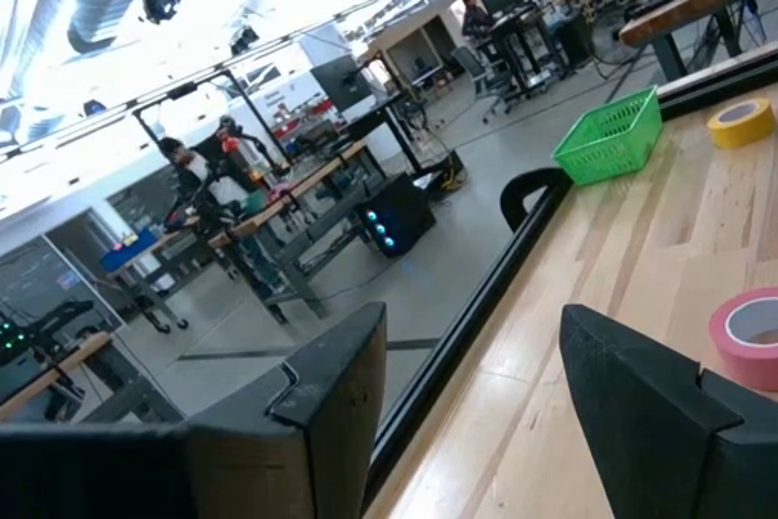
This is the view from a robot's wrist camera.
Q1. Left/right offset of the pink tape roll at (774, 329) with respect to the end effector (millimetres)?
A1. Right 192 millimetres.

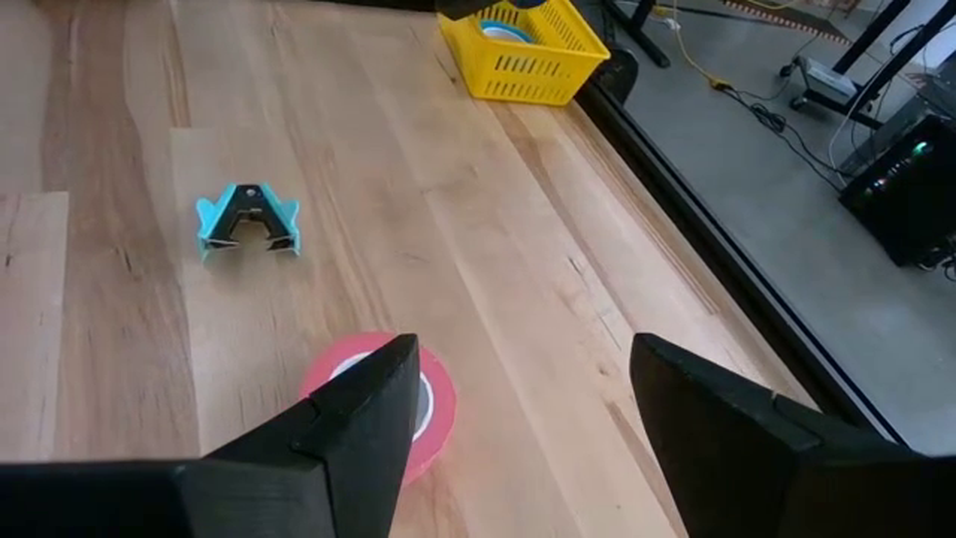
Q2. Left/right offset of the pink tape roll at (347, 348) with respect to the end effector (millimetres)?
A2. Left 72 millimetres.

